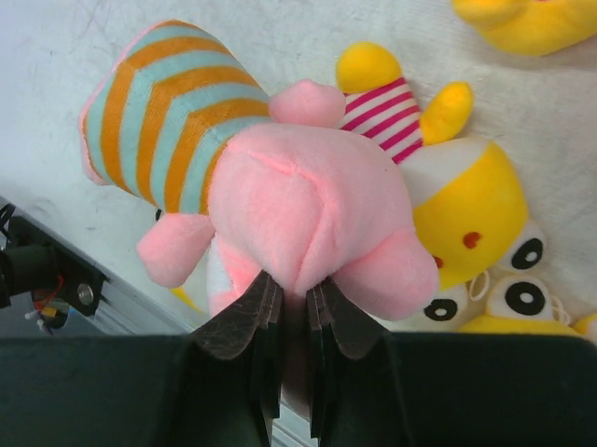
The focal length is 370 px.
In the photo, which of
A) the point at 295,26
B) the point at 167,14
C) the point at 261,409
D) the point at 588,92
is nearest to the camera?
the point at 261,409

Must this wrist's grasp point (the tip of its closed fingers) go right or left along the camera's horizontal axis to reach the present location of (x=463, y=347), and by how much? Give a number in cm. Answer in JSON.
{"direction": "right", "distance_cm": 1.8}

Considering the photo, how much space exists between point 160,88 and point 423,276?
0.129m

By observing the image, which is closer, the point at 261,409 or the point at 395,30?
the point at 261,409

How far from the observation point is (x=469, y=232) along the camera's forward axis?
0.720ft

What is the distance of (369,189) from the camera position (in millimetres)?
135

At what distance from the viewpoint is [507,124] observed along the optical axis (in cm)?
27.3

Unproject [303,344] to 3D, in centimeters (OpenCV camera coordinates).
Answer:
(0.2, 3.8, 11.3)

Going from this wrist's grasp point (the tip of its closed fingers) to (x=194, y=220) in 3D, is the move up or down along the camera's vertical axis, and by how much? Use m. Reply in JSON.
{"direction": "up", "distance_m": 0.020}

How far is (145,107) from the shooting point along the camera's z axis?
152mm

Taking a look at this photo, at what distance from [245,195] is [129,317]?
41.2cm

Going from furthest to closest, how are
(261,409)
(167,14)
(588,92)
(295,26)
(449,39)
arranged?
(167,14), (295,26), (449,39), (588,92), (261,409)

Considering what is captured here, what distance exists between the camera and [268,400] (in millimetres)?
78

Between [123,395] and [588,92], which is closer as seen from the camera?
[123,395]

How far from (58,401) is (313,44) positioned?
347 mm

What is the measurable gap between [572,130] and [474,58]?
0.087 metres

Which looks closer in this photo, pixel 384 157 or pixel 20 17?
pixel 384 157

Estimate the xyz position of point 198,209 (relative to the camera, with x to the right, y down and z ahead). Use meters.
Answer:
(-0.042, -0.006, 0.159)

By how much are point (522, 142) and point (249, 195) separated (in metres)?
0.236

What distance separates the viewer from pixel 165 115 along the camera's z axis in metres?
0.151

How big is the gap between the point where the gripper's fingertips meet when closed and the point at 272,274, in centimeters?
3.0

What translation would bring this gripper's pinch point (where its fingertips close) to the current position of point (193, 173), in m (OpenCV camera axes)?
(-0.040, -0.039, 0.004)

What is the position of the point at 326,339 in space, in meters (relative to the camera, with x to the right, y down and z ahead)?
(0.006, 0.025, 0.077)

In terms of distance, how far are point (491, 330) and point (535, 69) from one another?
188 mm

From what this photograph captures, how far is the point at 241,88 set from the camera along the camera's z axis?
6.72 inches

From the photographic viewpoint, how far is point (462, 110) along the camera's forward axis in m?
0.236

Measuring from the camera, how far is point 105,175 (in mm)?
173
